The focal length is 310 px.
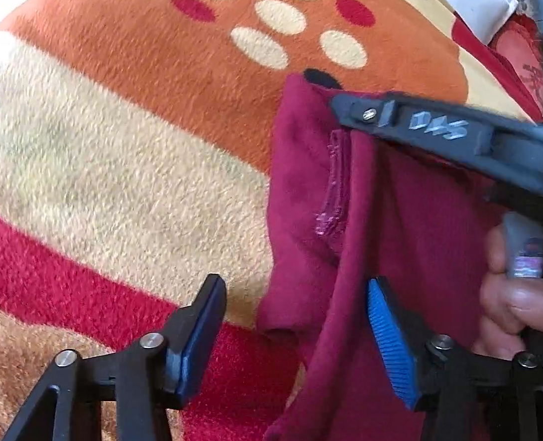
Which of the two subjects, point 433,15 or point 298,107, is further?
point 433,15

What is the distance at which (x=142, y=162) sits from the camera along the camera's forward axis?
0.13m

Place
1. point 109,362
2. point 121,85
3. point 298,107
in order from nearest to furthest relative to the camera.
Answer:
1. point 109,362
2. point 121,85
3. point 298,107

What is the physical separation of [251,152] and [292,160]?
0.076 ft

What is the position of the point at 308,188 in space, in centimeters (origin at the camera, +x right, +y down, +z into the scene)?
(1.7, -1.5, 14.3)

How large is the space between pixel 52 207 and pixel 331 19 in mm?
223

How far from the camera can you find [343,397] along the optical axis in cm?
11.0

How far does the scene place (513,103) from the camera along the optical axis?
0.27 meters

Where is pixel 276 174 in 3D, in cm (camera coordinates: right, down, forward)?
(0.2, -2.3, 15.2)

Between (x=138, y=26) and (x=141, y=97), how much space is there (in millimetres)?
51

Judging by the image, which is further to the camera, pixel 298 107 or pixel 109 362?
pixel 298 107

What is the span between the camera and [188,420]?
105mm

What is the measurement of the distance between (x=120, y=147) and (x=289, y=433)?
0.14 metres

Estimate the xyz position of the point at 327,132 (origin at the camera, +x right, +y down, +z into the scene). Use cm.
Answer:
(2.9, -4.6, 15.3)

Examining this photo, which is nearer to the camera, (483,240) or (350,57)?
(483,240)

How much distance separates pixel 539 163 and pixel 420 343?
0.07 m

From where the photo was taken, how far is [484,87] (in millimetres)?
241

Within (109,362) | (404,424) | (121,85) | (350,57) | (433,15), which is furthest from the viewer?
(433,15)

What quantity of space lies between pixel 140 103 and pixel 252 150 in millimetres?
64

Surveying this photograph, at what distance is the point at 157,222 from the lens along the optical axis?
12.8cm

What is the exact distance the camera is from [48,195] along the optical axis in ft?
0.35

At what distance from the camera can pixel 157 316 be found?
4.57 inches

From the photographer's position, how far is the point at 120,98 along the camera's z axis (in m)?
0.13
